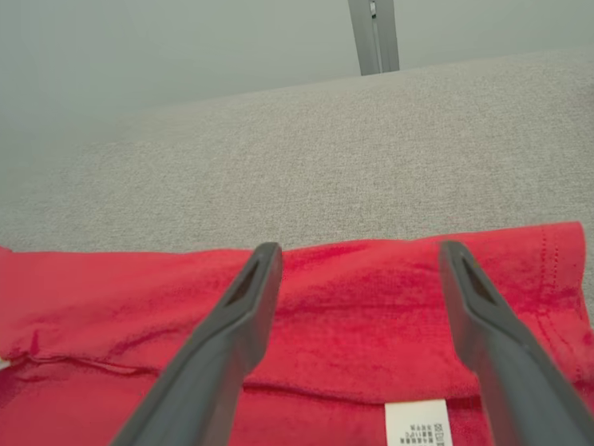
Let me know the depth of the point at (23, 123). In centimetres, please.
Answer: It's about 98.3 cm away.
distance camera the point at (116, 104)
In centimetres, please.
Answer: 90.3 cm or so.
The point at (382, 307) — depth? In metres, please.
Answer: Roughly 0.182 m from the viewpoint.
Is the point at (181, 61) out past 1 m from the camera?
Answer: no
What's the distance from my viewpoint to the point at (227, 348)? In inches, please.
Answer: 3.2 in or so.
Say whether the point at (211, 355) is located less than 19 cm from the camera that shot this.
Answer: yes
